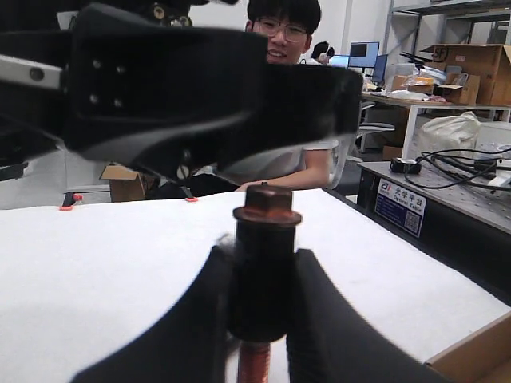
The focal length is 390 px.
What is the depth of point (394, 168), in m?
0.715
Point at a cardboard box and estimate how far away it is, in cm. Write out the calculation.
Location: (457, 93)
Edge pixels: (457, 103), (459, 75)
Span in pixels = sqrt((459 - 457)^2 + (103 - 75)^2) = 28 px
True span ≈ 19.9 cm
Distance = focal length * true span / span in pixels = 390 * 19.9 / 28 = 277.2 cm
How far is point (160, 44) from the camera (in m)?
0.111
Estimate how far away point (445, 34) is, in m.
4.023
